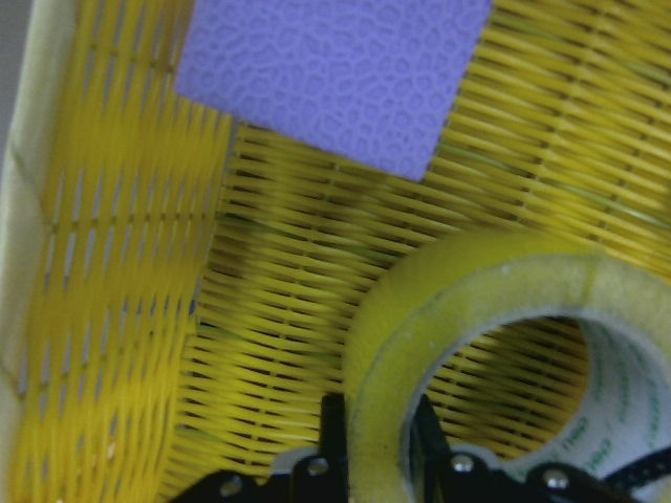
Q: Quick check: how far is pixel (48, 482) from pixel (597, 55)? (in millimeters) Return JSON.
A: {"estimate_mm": 220}
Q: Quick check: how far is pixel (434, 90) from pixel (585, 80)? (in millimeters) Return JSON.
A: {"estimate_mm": 88}
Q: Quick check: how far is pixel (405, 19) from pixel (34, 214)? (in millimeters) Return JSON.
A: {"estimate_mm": 96}
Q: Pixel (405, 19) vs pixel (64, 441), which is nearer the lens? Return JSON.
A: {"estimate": "pixel (405, 19)"}
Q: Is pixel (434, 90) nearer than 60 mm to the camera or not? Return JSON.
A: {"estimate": false}
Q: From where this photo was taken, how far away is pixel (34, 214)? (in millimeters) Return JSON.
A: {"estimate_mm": 116}
